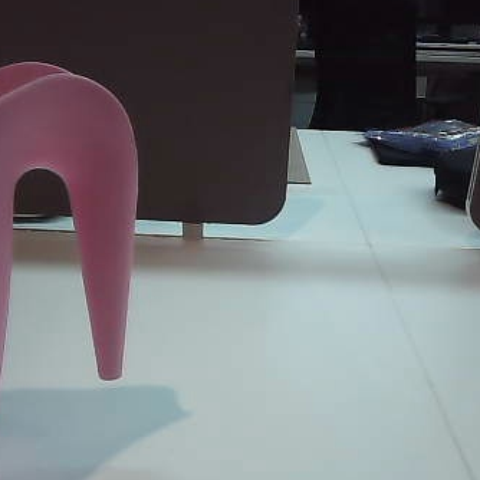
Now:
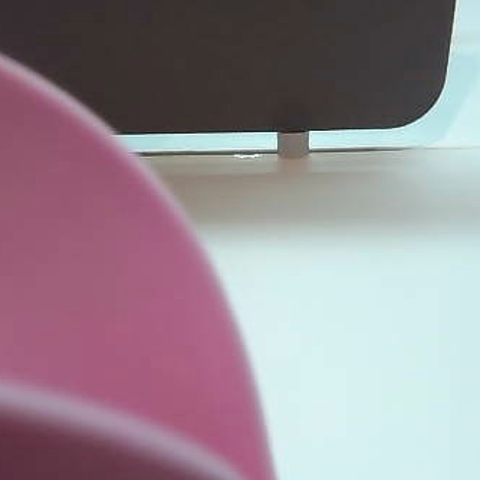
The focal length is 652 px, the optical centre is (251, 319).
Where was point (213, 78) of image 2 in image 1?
[141, 183]
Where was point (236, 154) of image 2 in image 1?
[154, 236]
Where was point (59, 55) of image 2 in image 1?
hidden
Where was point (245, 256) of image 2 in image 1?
[153, 281]
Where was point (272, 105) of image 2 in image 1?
[178, 203]
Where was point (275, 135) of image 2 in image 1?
[181, 225]
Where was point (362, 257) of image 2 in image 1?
[226, 285]
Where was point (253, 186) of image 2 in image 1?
[163, 251]
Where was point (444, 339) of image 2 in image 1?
[266, 319]
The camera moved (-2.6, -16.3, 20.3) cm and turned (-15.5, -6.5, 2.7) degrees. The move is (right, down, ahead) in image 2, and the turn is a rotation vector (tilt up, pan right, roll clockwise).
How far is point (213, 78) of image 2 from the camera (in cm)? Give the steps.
Same point in image 1: (141, 183)
Lens distortion: small
Without the rotation = (141, 183) rotated by (15.5, 6.5, -2.7) degrees = (198, -10)
Parallax in y = -10 - 78 = -88 px
Pixels from centre = -10 - 319 = -329 px
Depth = (focal length × move down - pixels from centre × move ahead) / parallax = (652 × (-16.3) - (-329) × 20.3) / (-88) = (-10627.6 - (-6678.7)) / (-88) = -3948.9 / (-88) = 44.9 cm
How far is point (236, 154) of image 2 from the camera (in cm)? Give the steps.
Same point in image 1: (154, 236)
Lens distortion: small
Without the rotation = (154, 236) rotated by (15.5, 6.5, -2.7) degrees = (216, 51)
Parallax in y = 51 - 154 = -103 px
Pixels from centre = 51 - 319 = -268 px
Depth = (focal length × move down - pixels from centre × move ahead) / parallax = (652 × (-16.3) - (-268) × 20.3) / (-103) = (-10627.6 - (-5440.4)) / (-103) = -5187.2 / (-103) = 50.4 cm
